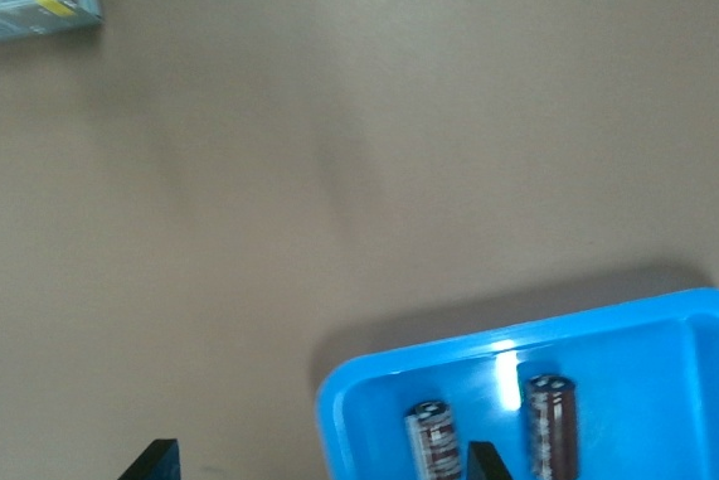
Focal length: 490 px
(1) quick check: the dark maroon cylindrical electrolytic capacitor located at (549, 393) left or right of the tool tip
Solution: Going by the photo, right.
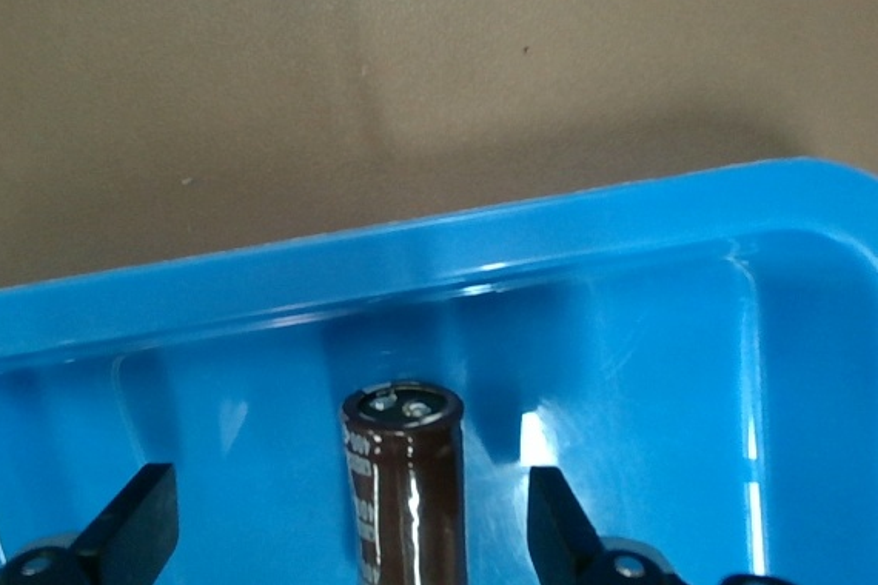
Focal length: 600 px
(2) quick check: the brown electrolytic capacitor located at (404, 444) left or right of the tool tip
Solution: Going by the photo, right.
